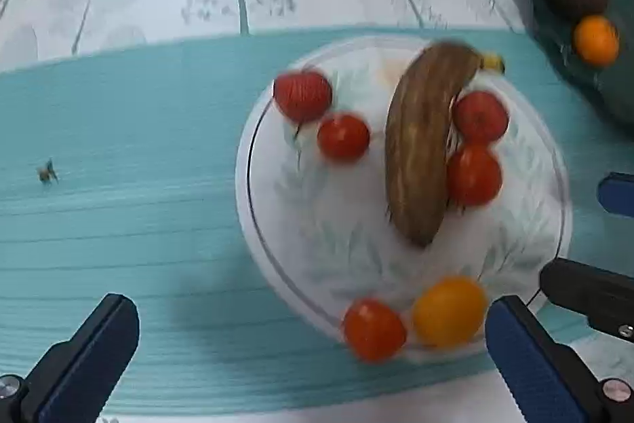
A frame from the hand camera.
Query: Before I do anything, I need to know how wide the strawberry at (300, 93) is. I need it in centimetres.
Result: 3.1 cm.
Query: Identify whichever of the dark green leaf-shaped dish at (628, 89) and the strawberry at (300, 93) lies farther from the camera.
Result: The dark green leaf-shaped dish.
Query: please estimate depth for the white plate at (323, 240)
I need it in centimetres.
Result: 20.9 cm.
